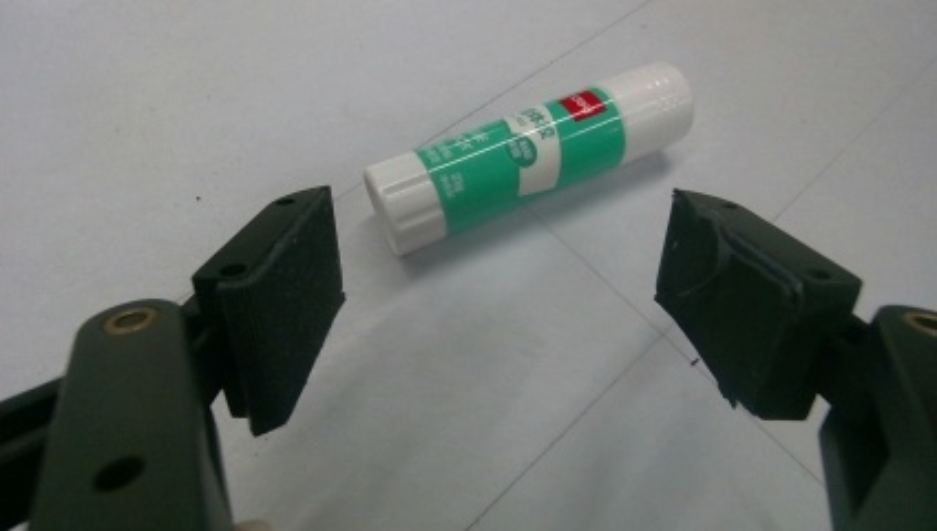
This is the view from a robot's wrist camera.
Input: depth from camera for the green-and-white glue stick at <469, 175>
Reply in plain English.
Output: The camera's distance to the green-and-white glue stick at <469, 175> comes out to 12.5 cm.
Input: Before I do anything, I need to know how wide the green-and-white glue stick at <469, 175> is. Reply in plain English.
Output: For the green-and-white glue stick at <469, 175>, the width is 2.2 cm.
